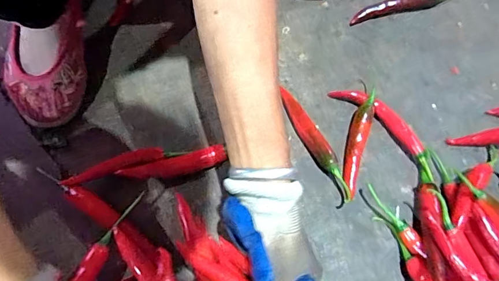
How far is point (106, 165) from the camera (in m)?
0.422
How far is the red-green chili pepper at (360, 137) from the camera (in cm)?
43.0
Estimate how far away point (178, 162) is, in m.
0.418
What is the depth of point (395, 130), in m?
0.430
